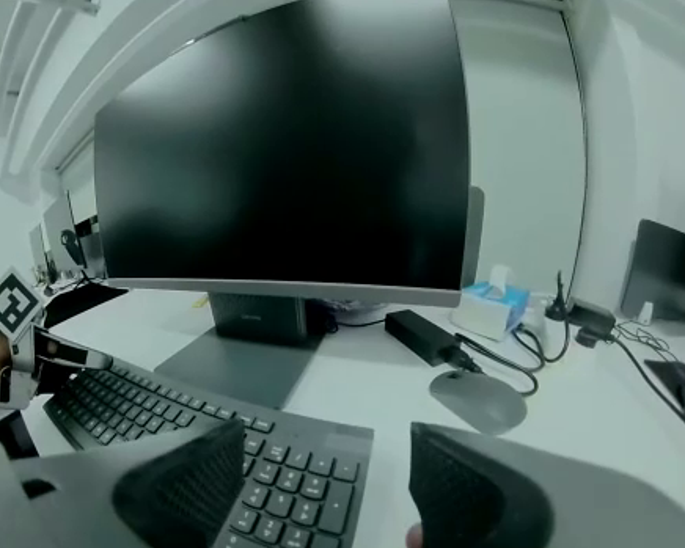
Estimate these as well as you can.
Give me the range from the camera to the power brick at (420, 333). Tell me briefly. The range from the camera to the power brick at (420, 333) is 338 mm.
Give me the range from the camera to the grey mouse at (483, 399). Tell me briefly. The range from the camera to the grey mouse at (483, 399) is 224 mm.
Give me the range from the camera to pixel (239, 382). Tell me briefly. The range from the camera to pixel (239, 382) is 255 mm.
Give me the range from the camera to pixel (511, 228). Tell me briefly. The range from the camera to pixel (511, 228) is 670 mm.
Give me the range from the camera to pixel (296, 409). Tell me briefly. The range from the camera to pixel (296, 409) is 230 mm.
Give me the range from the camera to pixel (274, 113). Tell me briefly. The range from the camera to pixel (274, 113) is 206 mm.
